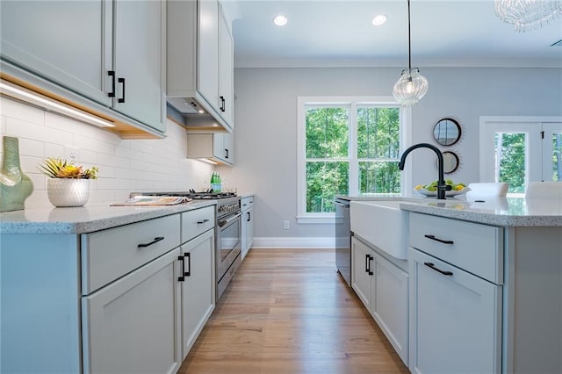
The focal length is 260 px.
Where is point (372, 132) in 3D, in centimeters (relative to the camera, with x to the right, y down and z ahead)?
(151, -90, 430)

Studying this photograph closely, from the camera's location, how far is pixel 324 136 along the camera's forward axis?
4.29m

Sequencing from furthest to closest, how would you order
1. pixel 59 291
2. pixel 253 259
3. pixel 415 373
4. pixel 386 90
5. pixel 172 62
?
1. pixel 386 90
2. pixel 253 259
3. pixel 172 62
4. pixel 415 373
5. pixel 59 291

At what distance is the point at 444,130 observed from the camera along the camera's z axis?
4.20 m

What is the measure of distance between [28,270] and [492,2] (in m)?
4.42

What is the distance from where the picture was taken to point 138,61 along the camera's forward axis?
141cm

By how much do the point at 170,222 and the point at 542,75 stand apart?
5.99 m

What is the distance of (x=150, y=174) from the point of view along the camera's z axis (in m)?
2.17

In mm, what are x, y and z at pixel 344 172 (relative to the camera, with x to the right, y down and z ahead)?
(1045, -238, 4293)

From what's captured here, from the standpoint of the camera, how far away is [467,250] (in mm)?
861

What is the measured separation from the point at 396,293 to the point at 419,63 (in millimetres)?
4108

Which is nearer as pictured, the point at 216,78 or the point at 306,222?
the point at 216,78

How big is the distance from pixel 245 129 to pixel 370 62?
224 centimetres

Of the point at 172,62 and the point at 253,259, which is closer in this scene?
the point at 172,62

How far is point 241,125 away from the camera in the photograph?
13.7ft

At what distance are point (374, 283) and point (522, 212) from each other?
1.11 metres

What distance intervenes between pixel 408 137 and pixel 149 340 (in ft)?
14.2

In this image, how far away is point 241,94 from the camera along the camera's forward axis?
164 inches

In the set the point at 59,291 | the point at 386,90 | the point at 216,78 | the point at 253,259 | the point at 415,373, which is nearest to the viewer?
the point at 59,291

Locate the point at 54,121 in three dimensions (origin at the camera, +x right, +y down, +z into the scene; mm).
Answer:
(-1102, -318, 1270)

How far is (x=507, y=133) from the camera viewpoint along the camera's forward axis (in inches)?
168

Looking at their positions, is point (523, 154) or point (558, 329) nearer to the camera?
point (558, 329)

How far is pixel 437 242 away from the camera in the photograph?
103 centimetres
